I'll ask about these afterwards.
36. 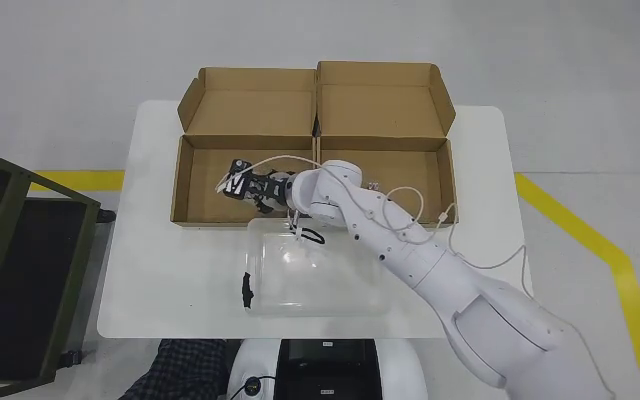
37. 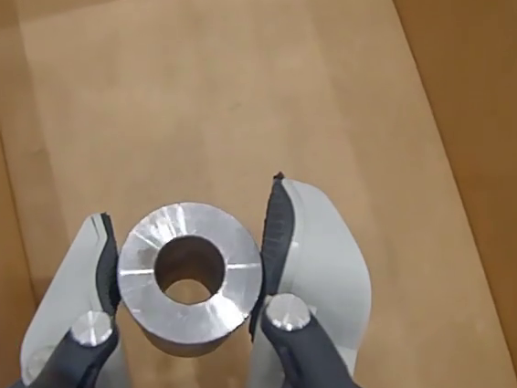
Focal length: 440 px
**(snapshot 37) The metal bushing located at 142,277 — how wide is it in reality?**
roughly 3.7 centimeters

